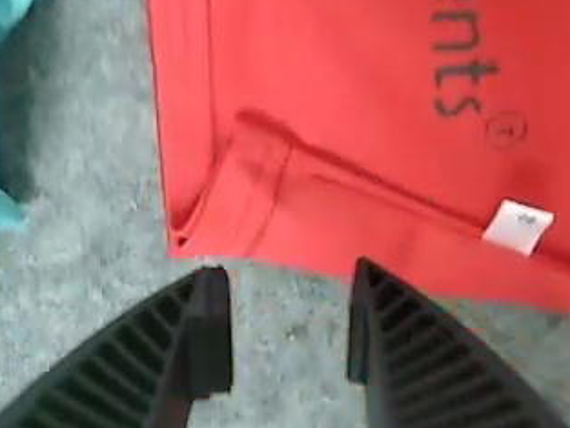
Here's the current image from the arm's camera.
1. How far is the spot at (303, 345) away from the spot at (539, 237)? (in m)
Roughly 0.078 m in a straight line.
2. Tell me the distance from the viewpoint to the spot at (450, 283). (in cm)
Maybe 24.5 cm.
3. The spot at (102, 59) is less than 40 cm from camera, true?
yes
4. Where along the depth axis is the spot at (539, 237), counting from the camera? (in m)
The camera is 0.241 m from the spot at (539, 237).
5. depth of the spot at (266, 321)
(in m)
The depth is 0.253 m.
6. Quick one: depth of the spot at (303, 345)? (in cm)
25.5 cm, roughly.
